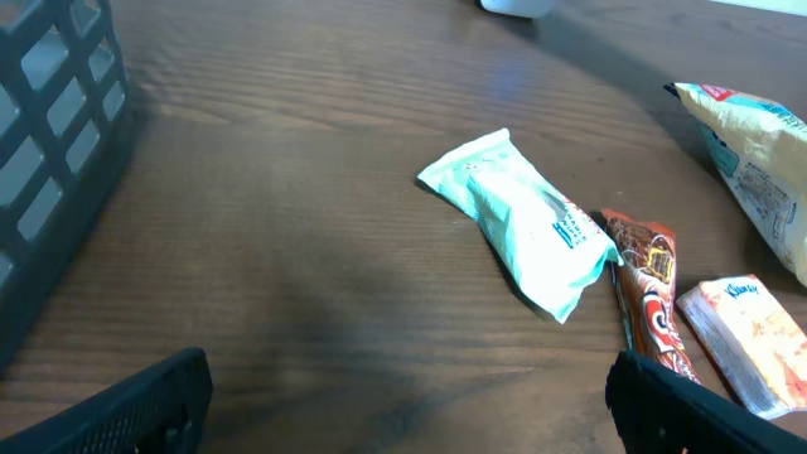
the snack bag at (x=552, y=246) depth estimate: 22.9 centimeters.
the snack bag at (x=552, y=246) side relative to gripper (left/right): Right.
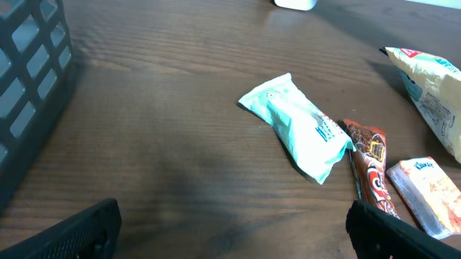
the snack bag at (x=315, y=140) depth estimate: 22.9 centimeters.
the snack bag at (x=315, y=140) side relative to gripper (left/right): Right.
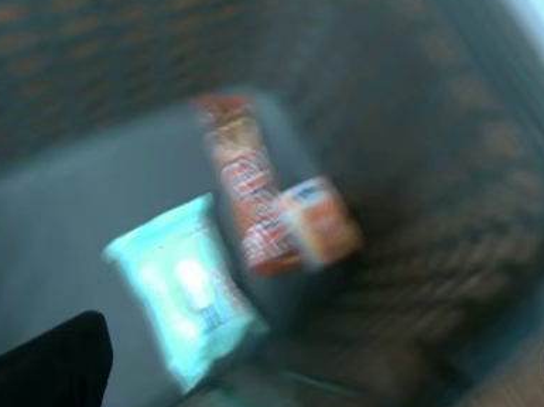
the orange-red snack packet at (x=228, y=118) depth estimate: 43.3 centimeters.
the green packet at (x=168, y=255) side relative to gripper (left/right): Left.
